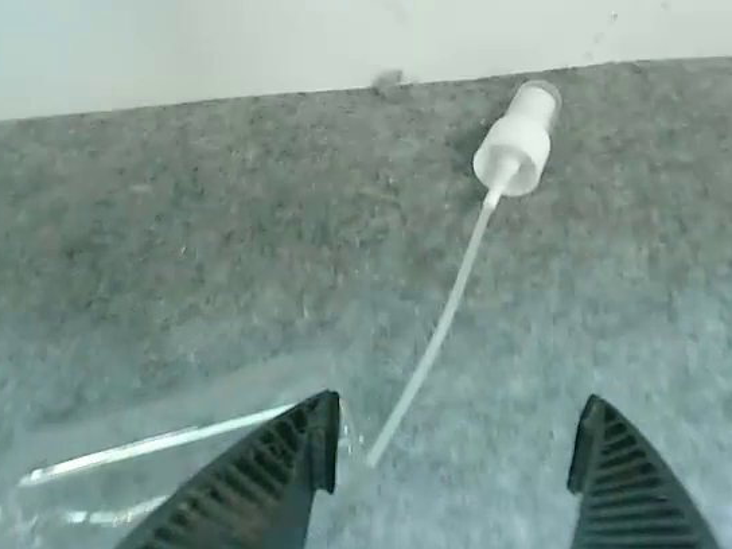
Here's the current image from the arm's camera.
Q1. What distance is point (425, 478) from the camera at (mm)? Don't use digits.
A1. one hundred seventy-seven millimetres

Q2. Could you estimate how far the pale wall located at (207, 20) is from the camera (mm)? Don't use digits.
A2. two hundred twenty-nine millimetres

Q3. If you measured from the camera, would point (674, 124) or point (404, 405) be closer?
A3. point (404, 405)

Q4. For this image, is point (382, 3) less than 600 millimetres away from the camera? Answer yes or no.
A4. yes

